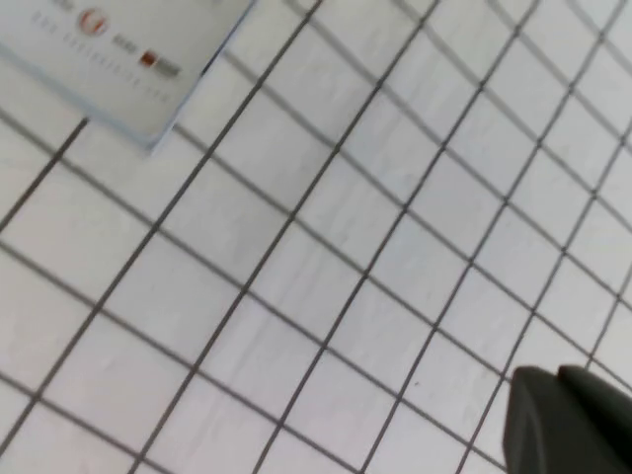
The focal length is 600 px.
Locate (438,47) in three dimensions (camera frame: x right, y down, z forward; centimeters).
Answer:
(6.5, -10.6, 31.5)

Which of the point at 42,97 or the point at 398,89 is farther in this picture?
the point at 398,89

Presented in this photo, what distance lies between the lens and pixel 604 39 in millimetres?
354

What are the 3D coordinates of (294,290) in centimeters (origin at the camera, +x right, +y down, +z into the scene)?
(-0.9, 2.0, 28.6)

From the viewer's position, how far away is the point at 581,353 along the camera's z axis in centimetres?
34.8

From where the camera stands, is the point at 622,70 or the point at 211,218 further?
the point at 622,70

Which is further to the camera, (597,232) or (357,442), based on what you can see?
(597,232)

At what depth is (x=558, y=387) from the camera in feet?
0.341

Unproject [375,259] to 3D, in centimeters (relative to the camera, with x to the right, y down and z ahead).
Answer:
(3.1, 0.5, 30.2)

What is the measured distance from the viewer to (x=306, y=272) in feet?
0.947

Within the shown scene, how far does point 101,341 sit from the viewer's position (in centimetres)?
25.3

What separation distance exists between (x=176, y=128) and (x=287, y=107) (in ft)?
0.177

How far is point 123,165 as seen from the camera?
0.259 m

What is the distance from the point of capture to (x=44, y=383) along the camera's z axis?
245mm

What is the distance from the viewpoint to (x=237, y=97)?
0.907 ft

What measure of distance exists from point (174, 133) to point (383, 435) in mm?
177

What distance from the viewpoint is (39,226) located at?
24.6 cm

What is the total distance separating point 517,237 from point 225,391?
180mm

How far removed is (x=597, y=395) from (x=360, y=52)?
0.767 ft

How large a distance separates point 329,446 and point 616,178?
0.760 feet

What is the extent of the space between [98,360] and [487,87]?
0.785 feet
